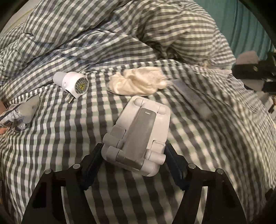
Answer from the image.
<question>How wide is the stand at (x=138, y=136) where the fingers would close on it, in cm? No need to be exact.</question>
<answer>about 6 centimetres</answer>
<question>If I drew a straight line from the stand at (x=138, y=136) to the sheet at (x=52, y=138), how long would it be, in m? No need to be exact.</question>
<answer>about 0.12 metres</answer>
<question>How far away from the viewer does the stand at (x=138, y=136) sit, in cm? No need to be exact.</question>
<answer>about 11 centimetres</answer>
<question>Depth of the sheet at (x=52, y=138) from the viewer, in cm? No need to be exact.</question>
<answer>about 12 centimetres</answer>
